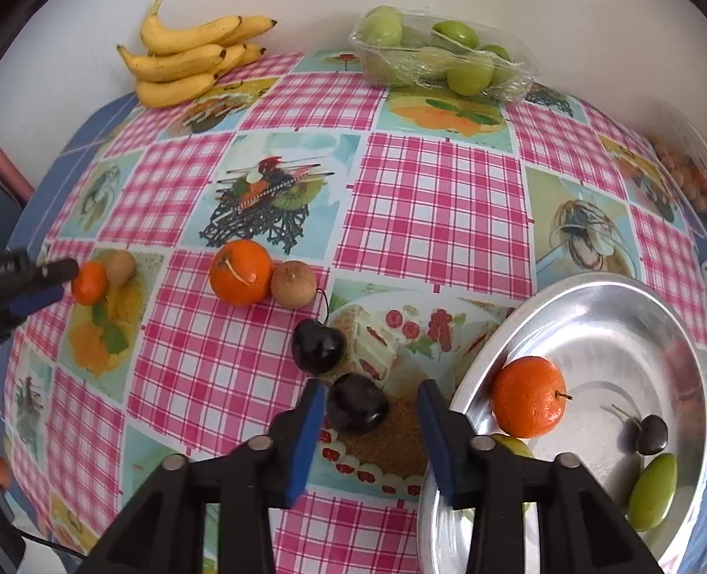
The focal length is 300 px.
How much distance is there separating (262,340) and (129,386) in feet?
0.36

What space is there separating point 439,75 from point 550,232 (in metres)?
0.18

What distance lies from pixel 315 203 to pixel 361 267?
59mm

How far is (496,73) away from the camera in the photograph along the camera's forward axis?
0.660ft

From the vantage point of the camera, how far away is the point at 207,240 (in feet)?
0.63

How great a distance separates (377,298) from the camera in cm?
16.5

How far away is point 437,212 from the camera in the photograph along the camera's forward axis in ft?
0.61

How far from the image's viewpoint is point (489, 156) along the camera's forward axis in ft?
0.66

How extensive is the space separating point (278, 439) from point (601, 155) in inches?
14.21

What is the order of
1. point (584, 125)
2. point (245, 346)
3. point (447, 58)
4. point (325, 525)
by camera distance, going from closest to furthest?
1. point (325, 525)
2. point (245, 346)
3. point (447, 58)
4. point (584, 125)

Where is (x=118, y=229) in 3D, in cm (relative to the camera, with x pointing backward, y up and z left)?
(-21.1, 5.9, 22.1)

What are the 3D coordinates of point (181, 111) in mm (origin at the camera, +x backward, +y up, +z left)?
(-281, 226, 218)

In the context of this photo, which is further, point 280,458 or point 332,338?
point 332,338

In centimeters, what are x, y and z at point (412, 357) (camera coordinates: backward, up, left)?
(-15.1, -3.7, -3.1)

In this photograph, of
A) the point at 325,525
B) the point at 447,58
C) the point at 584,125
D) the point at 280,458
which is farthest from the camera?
the point at 584,125

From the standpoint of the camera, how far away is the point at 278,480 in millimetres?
60

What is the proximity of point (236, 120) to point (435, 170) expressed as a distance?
0.653 feet

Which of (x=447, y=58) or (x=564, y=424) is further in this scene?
(x=447, y=58)

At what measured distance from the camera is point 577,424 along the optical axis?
0.408 feet

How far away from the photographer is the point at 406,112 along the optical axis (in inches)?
8.98

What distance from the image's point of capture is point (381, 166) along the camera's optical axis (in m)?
0.20

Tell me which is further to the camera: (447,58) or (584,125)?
(584,125)

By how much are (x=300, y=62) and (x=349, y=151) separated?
21.4 centimetres
